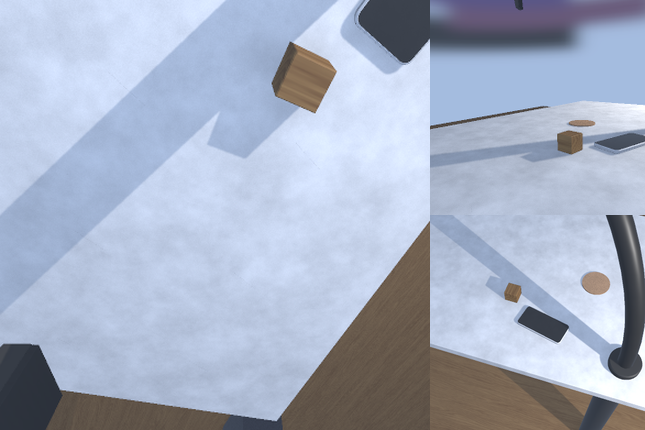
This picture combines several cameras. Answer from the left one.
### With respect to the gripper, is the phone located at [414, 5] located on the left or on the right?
right

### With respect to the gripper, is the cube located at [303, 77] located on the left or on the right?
right

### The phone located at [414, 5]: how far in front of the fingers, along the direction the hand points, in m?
0.325 metres

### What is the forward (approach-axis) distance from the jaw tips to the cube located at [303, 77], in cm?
28.8 centimetres

